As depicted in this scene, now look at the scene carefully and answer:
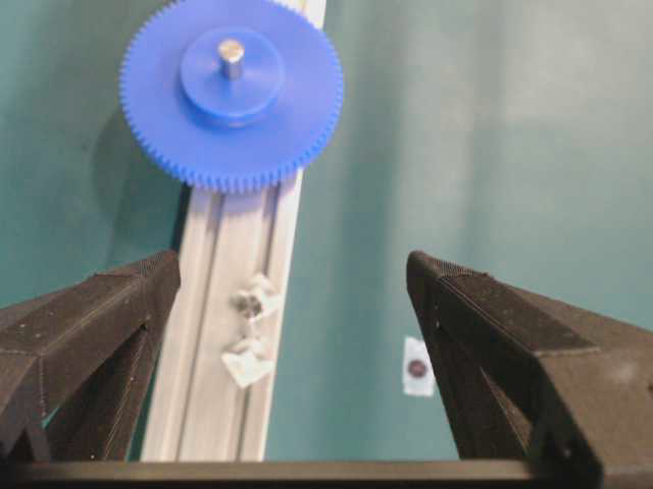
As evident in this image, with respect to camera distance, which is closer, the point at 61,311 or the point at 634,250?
the point at 61,311

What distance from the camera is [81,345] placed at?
0.11 metres

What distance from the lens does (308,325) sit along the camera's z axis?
0.37 m

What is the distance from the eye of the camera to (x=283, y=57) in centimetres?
35.6

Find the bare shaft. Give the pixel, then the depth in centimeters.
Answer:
[252, 306], 33.5 centimeters

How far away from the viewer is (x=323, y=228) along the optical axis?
390 millimetres

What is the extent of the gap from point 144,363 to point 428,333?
0.06 meters

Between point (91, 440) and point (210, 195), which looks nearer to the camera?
point (91, 440)

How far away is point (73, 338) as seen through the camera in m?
0.11

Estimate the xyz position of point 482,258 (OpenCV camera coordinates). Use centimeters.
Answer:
(10.2, 1.1, 39.4)

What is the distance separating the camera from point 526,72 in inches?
17.45

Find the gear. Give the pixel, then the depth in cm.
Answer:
(231, 92), 33.9 cm

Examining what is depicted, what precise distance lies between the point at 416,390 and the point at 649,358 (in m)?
0.28

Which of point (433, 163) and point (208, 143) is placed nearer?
point (208, 143)

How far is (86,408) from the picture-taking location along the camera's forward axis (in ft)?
0.43

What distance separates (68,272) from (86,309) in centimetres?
26.7

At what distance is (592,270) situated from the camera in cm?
39.7

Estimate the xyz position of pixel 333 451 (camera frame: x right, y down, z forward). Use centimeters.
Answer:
(1.0, 11.5, 35.1)

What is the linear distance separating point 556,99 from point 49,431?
0.40 meters
